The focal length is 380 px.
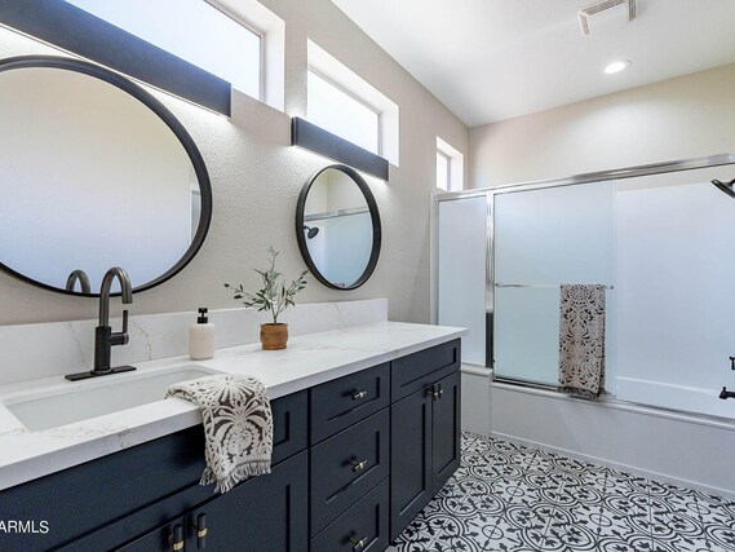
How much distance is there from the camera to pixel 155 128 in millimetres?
1349

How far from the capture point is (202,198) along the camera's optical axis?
1467 mm

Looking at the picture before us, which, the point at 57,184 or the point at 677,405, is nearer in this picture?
the point at 57,184

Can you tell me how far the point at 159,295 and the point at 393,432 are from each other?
1.03 m

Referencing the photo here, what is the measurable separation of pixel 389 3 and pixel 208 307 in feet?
6.21

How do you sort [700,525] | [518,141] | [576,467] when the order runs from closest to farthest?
[700,525]
[576,467]
[518,141]

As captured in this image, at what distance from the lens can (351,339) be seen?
70.1 inches

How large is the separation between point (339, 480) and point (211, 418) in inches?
23.9

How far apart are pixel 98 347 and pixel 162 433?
0.51 m

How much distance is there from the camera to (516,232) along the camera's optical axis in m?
2.86

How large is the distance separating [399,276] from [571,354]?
49.9 inches

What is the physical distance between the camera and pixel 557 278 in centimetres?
269

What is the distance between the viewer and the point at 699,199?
286 centimetres

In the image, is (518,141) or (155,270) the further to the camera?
(518,141)

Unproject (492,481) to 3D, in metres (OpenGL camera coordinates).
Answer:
(0.71, -1.17, -2.15)

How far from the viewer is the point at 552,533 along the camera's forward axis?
67.5 inches

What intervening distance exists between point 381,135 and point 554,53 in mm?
1277

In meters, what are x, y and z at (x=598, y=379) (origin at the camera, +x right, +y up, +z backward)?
(1.49, -0.66, -2.42)

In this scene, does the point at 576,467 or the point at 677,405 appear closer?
the point at 576,467

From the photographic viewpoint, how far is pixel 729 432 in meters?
2.01

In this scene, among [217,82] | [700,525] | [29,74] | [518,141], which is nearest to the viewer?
[29,74]

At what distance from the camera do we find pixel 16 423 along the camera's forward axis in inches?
29.6

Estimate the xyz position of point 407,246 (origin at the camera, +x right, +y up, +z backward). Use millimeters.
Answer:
(302, 223, -2840)
